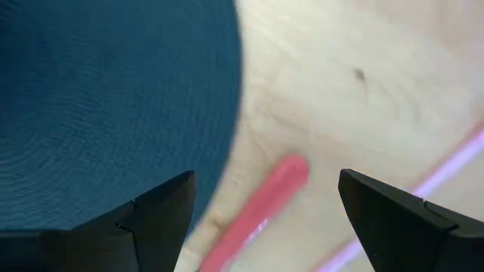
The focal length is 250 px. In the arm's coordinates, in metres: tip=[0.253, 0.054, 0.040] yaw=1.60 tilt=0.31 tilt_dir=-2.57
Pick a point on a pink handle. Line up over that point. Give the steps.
Pink handle: pixel (286, 180)
Spot straight below the gripper: (272, 159)
Offset right in the picture ≈ 0.010 m
Offset up in the picture ≈ -0.014 m
Picture right, in the arm's axes = (cos(yaw), sin(yaw)) = (cos(1.60), sin(1.60)) = (-0.029, 1.000)
Picture up, in the arm's axes = (-sin(yaw), cos(yaw)) = (-1.000, -0.029)
Move = offset right × picture right + offset up × picture up = 0.010 × (-0.029, 1.000) + (-0.014) × (-1.000, -0.029) = (0.014, 0.010) m
Goal = tip + move = (0.253, 0.054) + (0.014, 0.010) = (0.267, 0.064) m
Distance to move = √(0.014² + 0.010²) = 0.017 m
Lined up before the move (within 0.02 m)? 0.017 < 0.02, so yes
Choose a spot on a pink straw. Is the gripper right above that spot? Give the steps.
Pink straw: pixel (470, 151)
Spot straight below the gripper: (272, 159)
Offset right in the picture ≈ 0.112 m
Offset up in the picture ≈ 0.009 m
Picture right, in the arm's axes = (cos(yaw), sin(yaw)) = (cos(1.60), sin(1.60)) = (-0.029, 1.000)
Picture up, in the arm's axes = (-sin(yaw), cos(yaw)) = (-1.000, -0.029)
Move = offset right × picture right + offset up × picture up = 0.112 × (-0.029, 1.000) + 0.009 × (-1.000, -0.029) = (-0.012, 0.112) m
Goal = tip + move = (0.253, 0.054) + (-0.012, 0.112) = (0.241, 0.166) m
Distance to move = √((-0.012)² + 0.112²) = 0.113 m
Lined up (within 0.02 m)? 0.113 ≥ 0.02, so no
